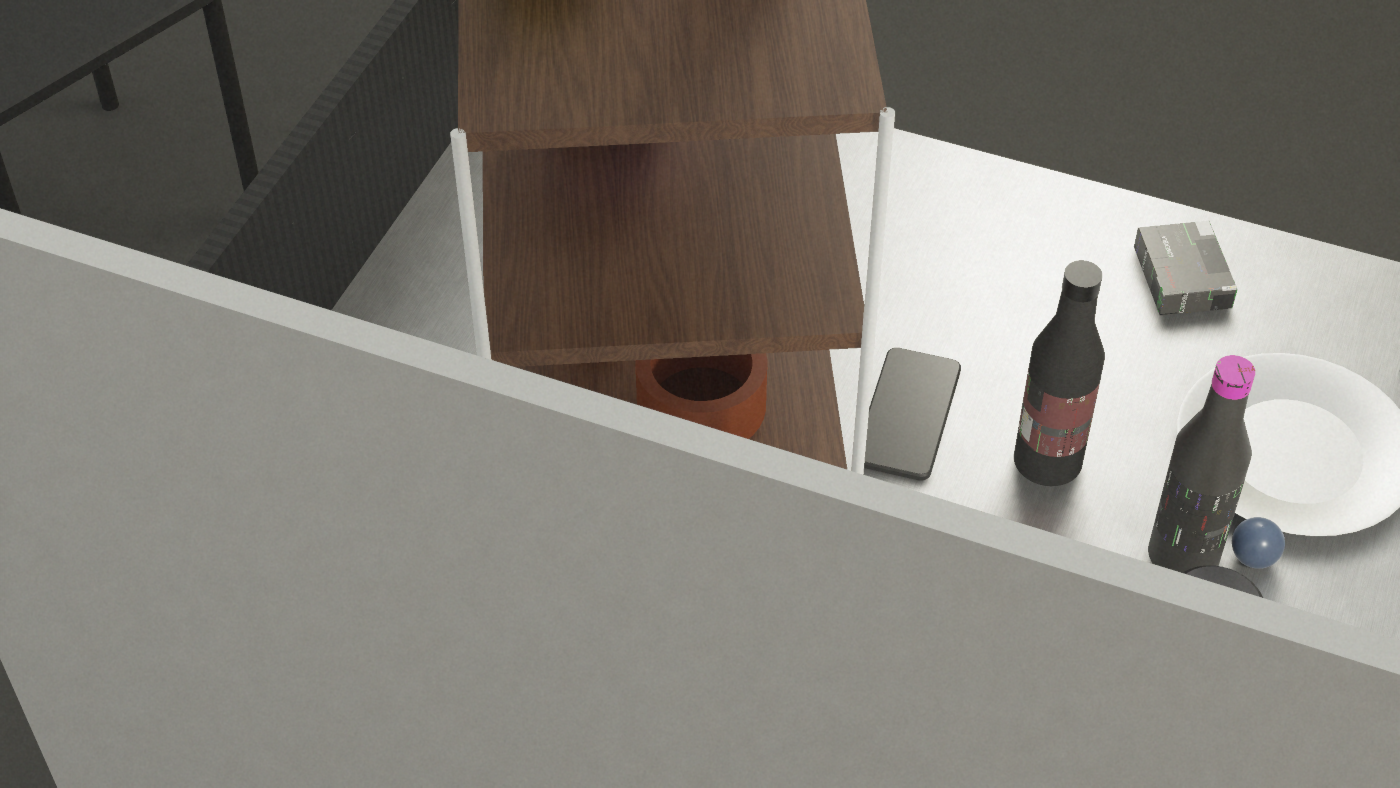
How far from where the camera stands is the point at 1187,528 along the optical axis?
1720 mm

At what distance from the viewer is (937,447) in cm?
185.7

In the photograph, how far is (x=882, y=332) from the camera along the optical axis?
1956 mm

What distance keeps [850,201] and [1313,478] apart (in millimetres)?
517

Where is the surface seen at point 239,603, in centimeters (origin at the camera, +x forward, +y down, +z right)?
(142.6, 14.0, -30.7)

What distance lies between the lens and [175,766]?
5.447 feet

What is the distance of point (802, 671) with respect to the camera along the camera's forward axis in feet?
4.01

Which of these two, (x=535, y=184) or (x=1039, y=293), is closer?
(x=535, y=184)

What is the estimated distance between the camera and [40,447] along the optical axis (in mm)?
1378

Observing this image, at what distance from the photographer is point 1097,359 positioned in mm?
1734

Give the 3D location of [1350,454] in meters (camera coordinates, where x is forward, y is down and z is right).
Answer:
(1.855, 0.053, 0.565)

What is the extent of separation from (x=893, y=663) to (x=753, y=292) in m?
0.34

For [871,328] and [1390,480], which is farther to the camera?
[1390,480]

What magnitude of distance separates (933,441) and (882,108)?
0.63 metres

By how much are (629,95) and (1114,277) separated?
33.27 inches

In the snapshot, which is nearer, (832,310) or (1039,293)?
(832,310)

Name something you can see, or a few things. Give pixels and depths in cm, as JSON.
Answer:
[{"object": "bottle", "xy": [1062, 383], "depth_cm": 173.8}, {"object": "plate", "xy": [1314, 446], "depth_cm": 186.1}]

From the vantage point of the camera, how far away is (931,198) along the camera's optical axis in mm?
2072
